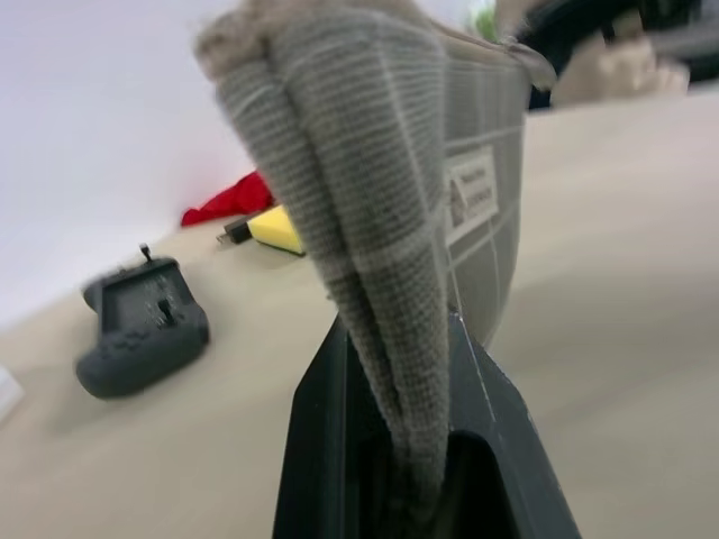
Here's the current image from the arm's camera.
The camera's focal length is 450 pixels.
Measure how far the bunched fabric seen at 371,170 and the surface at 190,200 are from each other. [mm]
I get 713 millimetres.

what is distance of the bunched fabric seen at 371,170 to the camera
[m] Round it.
I'd estimate 0.05 metres.

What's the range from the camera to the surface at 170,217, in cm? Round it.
68 centimetres from the camera.

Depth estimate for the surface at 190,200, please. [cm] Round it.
Somewhere near 71 centimetres.

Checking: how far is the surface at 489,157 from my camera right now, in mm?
Roughly 133 millimetres from the viewpoint.

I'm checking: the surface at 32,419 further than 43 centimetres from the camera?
no

